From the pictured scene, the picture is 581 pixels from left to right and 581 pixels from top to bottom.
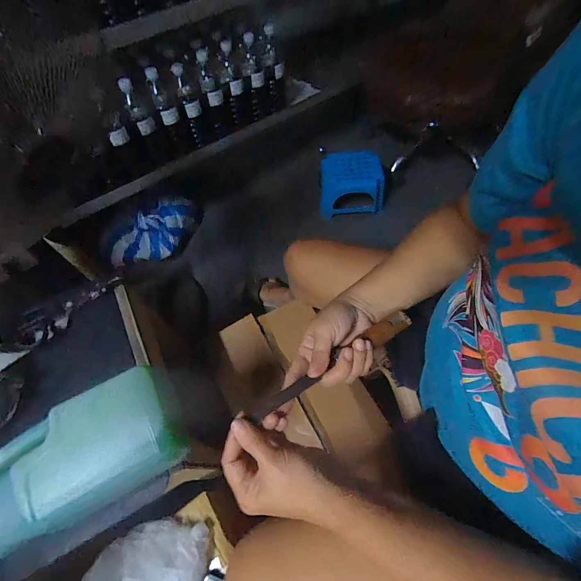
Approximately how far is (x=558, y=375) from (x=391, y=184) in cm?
134.9

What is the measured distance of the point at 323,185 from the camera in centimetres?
117.5

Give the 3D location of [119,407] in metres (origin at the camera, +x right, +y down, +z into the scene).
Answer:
(-0.205, 0.141, 0.371)

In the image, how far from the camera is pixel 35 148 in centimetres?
77.5

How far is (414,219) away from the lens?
5.091 ft

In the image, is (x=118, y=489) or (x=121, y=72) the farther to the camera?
(x=121, y=72)

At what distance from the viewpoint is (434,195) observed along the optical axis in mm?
1500

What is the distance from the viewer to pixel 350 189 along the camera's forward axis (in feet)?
3.867

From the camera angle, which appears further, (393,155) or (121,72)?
(393,155)

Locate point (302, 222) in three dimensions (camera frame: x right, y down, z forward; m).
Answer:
(0.059, -0.329, 1.504)

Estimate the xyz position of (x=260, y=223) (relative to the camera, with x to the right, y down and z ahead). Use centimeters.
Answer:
(-13.4, -30.5, 140.2)

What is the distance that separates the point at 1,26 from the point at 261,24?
0.668 m

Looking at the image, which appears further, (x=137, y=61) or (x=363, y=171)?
(x=363, y=171)

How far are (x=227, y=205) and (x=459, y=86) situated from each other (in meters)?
0.915

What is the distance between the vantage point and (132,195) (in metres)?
1.028

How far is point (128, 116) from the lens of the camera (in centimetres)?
84.1

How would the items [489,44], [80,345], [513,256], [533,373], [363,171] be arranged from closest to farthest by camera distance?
[533,373], [513,256], [80,345], [489,44], [363,171]

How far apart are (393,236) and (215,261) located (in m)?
0.892

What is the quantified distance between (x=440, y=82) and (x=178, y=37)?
76.3cm

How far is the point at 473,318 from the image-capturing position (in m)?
0.278

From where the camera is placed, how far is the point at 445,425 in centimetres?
34.6

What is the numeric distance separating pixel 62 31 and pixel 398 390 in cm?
98.1

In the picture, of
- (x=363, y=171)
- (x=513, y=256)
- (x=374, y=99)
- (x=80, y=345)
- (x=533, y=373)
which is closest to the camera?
(x=533, y=373)
